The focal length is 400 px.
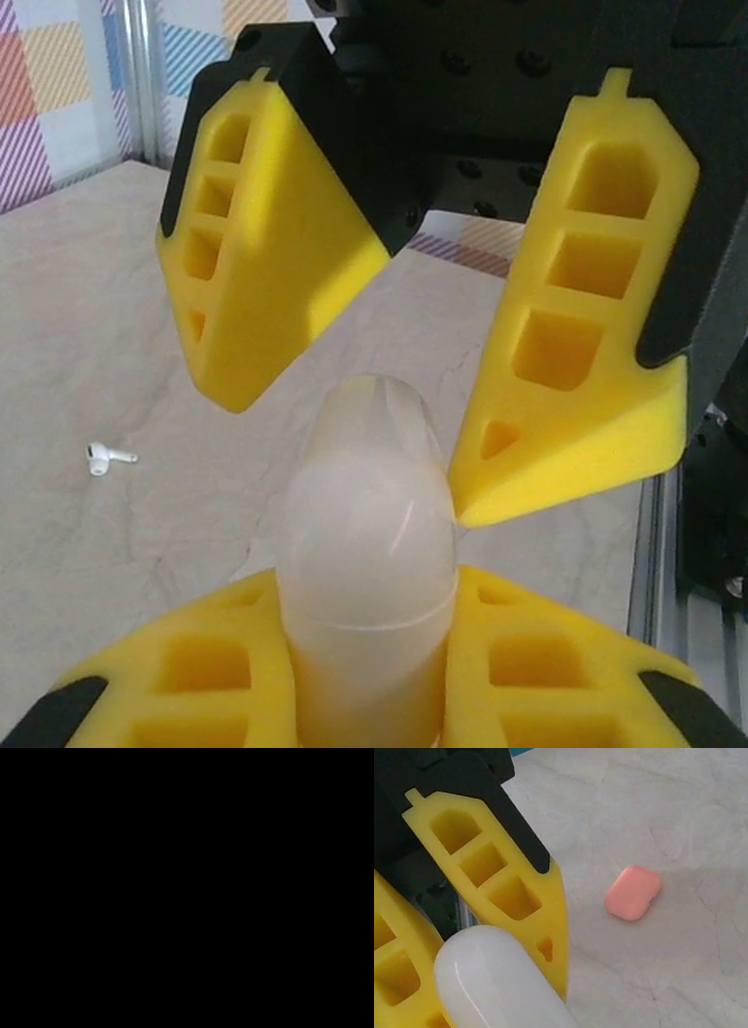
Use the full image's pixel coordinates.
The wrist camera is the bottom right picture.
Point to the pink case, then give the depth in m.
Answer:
(632, 893), 0.404 m

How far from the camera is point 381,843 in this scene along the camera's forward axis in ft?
0.41

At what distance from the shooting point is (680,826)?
1.482ft

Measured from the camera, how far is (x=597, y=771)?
1.794 feet

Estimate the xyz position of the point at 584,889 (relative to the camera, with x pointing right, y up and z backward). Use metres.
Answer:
(0.027, -0.002, -0.449)

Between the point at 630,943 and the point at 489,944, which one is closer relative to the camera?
the point at 489,944

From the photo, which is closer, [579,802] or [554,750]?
[579,802]

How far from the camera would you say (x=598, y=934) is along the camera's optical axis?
410 millimetres

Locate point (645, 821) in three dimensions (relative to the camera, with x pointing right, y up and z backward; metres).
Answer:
(0.100, 0.079, -0.473)

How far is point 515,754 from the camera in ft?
2.25

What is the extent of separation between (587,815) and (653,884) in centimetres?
14.8

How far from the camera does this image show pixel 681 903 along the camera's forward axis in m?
0.40

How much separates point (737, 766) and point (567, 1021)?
47.3 centimetres

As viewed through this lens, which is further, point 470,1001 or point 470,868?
point 470,868

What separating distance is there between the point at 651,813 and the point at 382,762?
1.310 feet

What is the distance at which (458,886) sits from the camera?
0.10m

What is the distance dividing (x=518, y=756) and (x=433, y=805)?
545mm

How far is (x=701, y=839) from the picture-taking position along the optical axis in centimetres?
43.2
